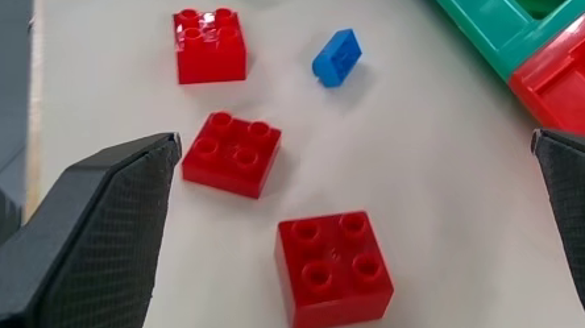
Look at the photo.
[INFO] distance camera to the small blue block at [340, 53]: 25.3 centimeters
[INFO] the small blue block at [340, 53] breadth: 1.7 centimeters
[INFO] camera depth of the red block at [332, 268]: 16.0 centimeters
